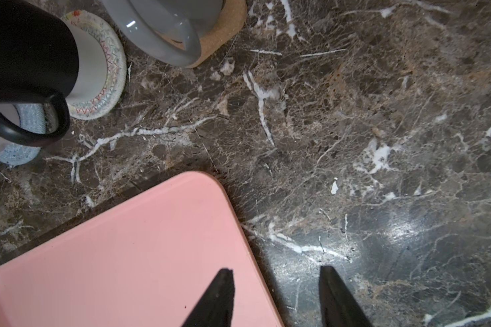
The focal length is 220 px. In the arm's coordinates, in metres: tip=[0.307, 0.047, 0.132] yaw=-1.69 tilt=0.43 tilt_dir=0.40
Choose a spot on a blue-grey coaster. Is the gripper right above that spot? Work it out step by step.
Blue-grey coaster: at (17, 154)
Spot straight below the gripper: (302, 195)
Offset right in the picture ≈ -0.344 m
Offset up in the picture ≈ 0.030 m
Picture right, in the arm's axes = (cos(yaw), sin(yaw)) = (cos(-1.69), sin(-1.69)) = (-0.119, -0.993)
Picture up, in the arm's axes = (-sin(yaw), cos(yaw)) = (0.993, -0.119)
Move = offset right * picture right + offset up * picture up = -0.344 * (-0.119, -0.993) + 0.030 * (0.993, -0.119) = (0.071, 0.338) m
Target = tip + move = (0.307, 0.047) + (0.071, 0.338) = (0.378, 0.385) m
Length of the move = sqrt(0.071^2 + 0.338^2) = 0.345 m
Lined up (within 0.02 m)? 0.345 >= 0.02, so no
